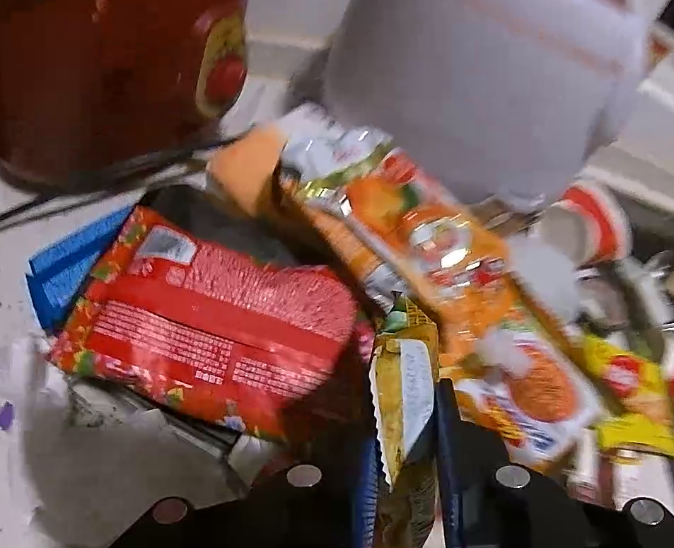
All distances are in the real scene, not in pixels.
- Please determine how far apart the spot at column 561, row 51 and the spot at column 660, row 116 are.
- About 39.2 cm.
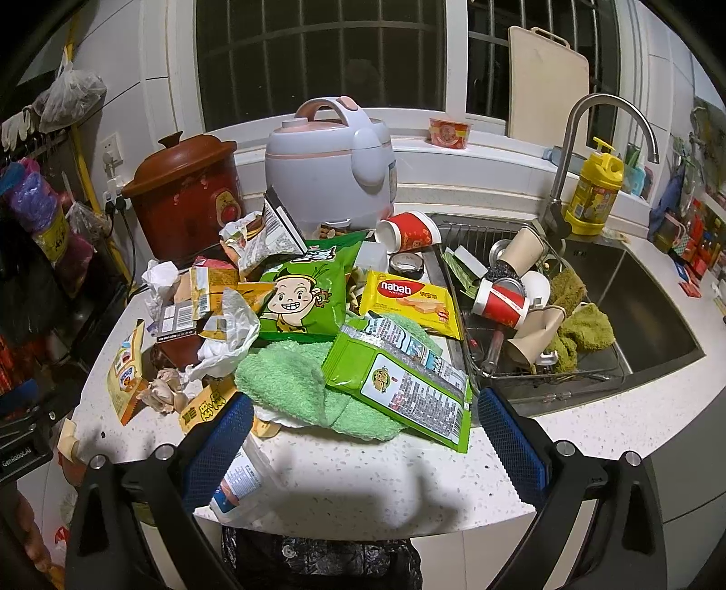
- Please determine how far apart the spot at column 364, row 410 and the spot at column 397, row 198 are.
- About 48.9 cm.
